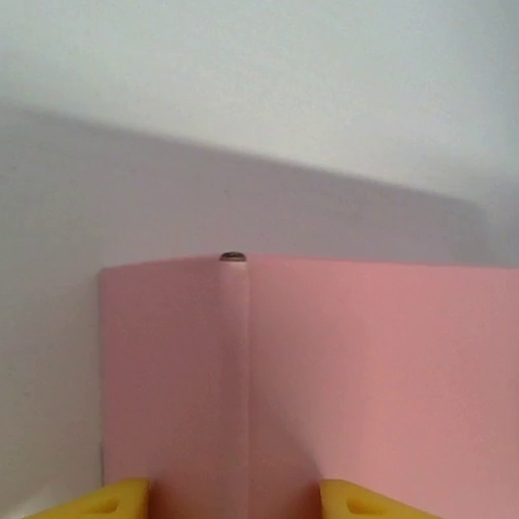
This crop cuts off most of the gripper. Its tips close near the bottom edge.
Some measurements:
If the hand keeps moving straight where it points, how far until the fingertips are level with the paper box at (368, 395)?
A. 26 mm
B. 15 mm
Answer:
A
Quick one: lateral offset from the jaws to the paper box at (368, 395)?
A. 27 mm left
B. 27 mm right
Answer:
B
